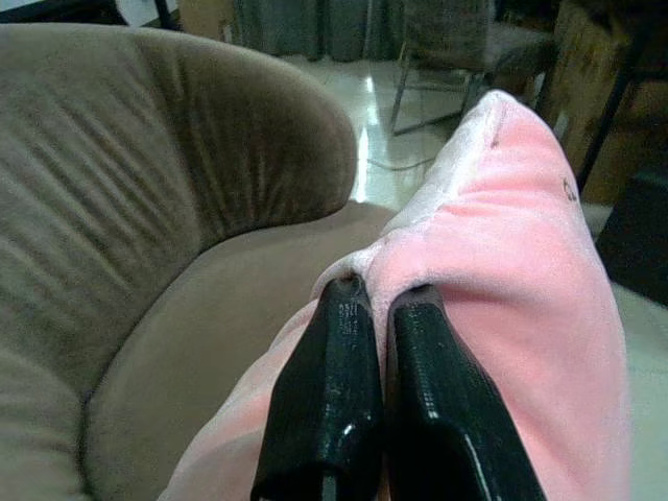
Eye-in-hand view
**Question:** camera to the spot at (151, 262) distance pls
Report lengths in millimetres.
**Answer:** 600 millimetres

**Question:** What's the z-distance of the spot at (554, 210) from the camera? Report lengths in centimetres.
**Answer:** 16.0 centimetres

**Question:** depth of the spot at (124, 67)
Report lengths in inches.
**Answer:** 23.0 inches

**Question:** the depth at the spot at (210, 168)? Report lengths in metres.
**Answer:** 0.662 metres

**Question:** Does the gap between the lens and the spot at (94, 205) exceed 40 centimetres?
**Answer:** yep

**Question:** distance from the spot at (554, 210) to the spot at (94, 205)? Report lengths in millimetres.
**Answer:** 532 millimetres

